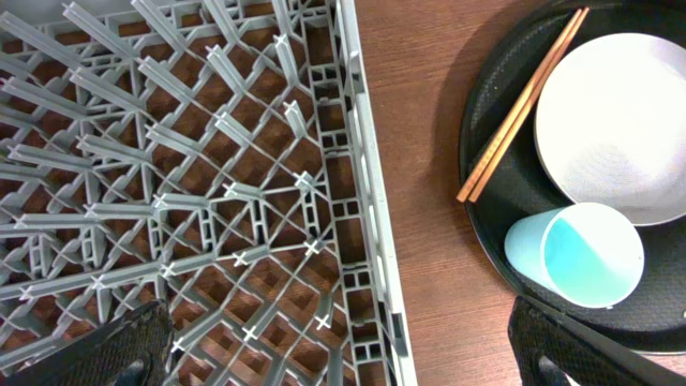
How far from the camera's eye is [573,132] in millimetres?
348

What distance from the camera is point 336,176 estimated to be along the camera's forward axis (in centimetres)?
34.3

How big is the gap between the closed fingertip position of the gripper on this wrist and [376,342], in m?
0.25

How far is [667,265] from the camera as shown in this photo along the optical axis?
1.120 feet

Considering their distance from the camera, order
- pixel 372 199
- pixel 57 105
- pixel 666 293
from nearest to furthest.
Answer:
1. pixel 372 199
2. pixel 57 105
3. pixel 666 293

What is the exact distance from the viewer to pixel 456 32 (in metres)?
0.36

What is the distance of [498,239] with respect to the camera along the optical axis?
13.47 inches

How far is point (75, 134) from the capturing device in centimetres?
33.9

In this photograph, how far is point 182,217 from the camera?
1.103ft

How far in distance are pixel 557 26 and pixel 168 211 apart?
435mm

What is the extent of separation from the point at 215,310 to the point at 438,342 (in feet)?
0.71

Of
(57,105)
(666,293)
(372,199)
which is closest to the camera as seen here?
(372,199)

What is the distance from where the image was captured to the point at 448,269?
13.58 inches

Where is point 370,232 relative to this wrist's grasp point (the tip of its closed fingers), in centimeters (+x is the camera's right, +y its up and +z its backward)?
(2.3, 0.3, -19.1)

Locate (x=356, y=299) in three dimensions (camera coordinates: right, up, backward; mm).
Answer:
(12, -100, -332)

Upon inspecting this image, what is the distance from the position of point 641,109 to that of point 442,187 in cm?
21.8

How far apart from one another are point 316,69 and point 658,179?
35.8 cm

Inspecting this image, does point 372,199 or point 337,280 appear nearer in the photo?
point 372,199

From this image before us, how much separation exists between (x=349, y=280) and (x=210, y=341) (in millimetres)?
148

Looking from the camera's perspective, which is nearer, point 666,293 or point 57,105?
point 57,105

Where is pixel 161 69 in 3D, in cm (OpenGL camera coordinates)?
(-14.7, 10.1, -27.9)

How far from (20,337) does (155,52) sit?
304 millimetres

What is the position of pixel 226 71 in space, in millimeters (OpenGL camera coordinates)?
(-99, 104, -294)

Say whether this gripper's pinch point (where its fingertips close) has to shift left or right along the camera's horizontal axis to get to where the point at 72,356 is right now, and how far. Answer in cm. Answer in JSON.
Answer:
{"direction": "left", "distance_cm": 4.9}

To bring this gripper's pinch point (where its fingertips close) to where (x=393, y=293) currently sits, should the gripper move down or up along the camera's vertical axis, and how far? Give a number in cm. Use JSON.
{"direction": "down", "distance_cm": 3.5}

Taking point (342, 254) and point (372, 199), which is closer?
point (372, 199)

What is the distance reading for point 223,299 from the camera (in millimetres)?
336
